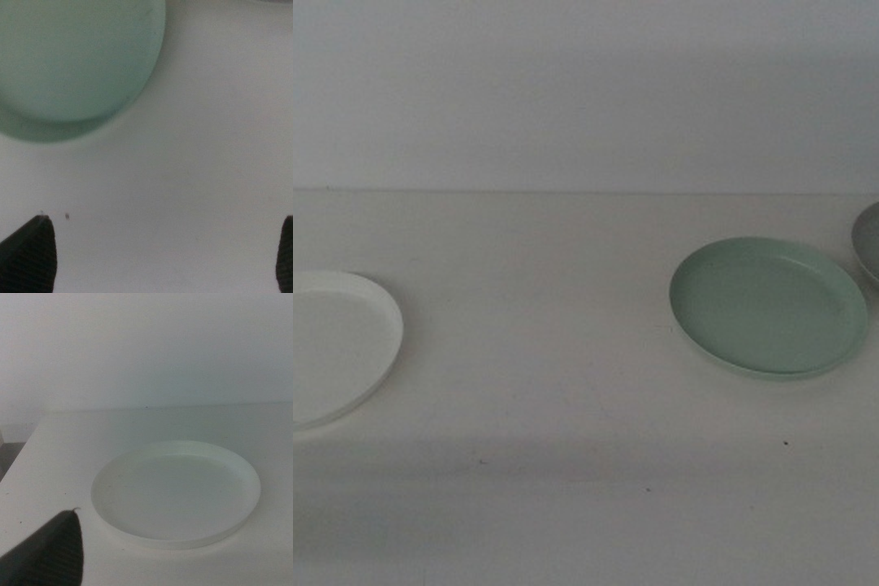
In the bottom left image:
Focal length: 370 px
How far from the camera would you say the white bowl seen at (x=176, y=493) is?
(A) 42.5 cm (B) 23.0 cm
(A)
